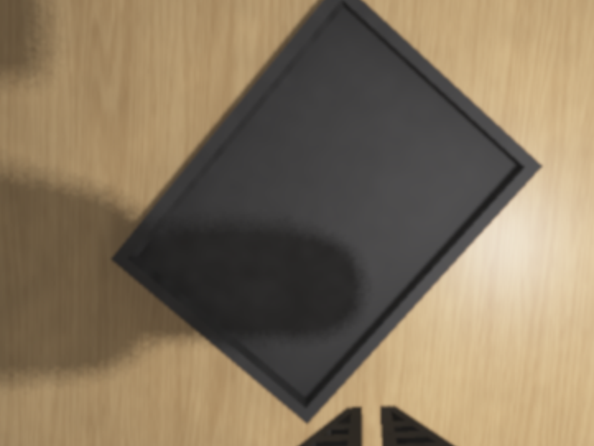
Point (x=214, y=387) is it farther from camera than point (x=584, y=366)? (Y/N)
Y
distance camera the tray at (x=326, y=204)
[centimeters] Reply in plain English.
The estimated depth of the tray at (x=326, y=204) from the camera is 30.8 centimeters.
Estimate depth: point (x=227, y=191). [centimeters] Reply in plain English.
The distance between the camera and point (x=227, y=191) comes out to 32.0 centimeters.
Estimate depth: point (x=4, y=45). [centimeters] Reply in plain English.
Point (x=4, y=45) lies at roughly 34.7 centimeters from the camera.
How far into the scene is point (x=117, y=405), counting from the camera, in centimeters? Reply in plain English.
The picture puts point (x=117, y=405) at a depth of 34.7 centimeters.
Say whether point (x=160, y=188) is located less than 58 centimeters from the camera that shot this. (Y/N)
Y
Need depth of point (x=357, y=267) from the camera. [centimeters] Reply in plain English.
Relative to the camera, point (x=357, y=267) sits at a depth of 30.6 centimeters.
